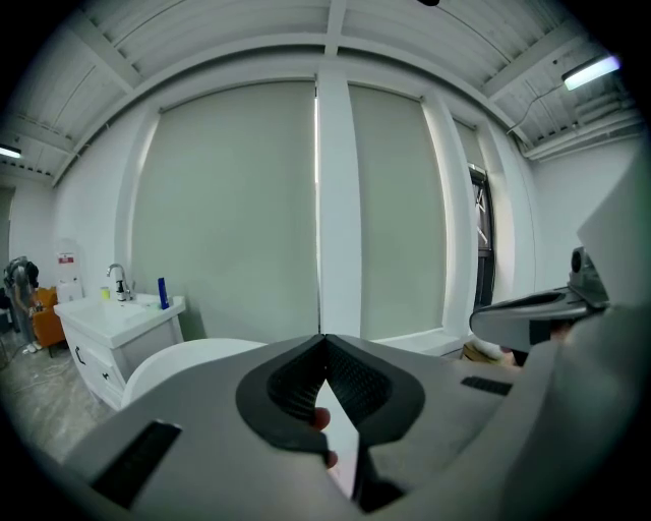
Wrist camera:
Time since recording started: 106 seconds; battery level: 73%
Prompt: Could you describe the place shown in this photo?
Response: It is a bright room with white walls, a white beamed ceiling and tall windows covered by pale grey-green blinds. A white washing area stands to the left, with something orange further back on a grey floor. A large grey gripper with black jaws fills the foreground.

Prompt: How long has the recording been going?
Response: 106 seconds

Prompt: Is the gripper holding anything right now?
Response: It doesn't appear to be holding any object, though some fingertips show through the gap between its jaws.

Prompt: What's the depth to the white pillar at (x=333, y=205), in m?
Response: 0.773

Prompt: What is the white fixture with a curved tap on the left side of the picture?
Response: A sink on a cabinet

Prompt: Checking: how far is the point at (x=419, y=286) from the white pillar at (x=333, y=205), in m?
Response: 0.828

